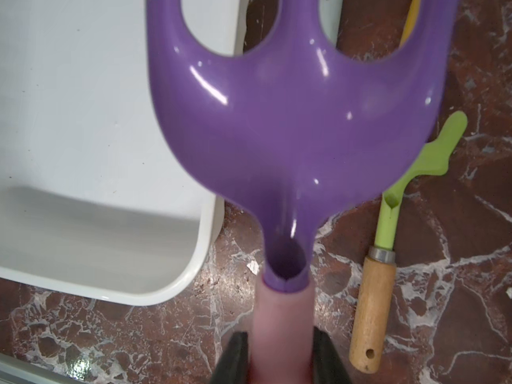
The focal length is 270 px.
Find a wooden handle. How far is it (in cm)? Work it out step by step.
Location: (374, 299)
Endpoints: (362, 371), (381, 262)
Size in pixels = sqrt((381 - 362)**2 + (371 - 262)**2) = 111 px
Actual size ~ 7.7 cm
Distance = focal length * actual size / size in pixels = 270 * 7.7 / 111 = 18.7 cm
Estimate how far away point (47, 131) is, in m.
0.250
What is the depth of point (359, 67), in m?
0.067
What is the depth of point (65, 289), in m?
0.176
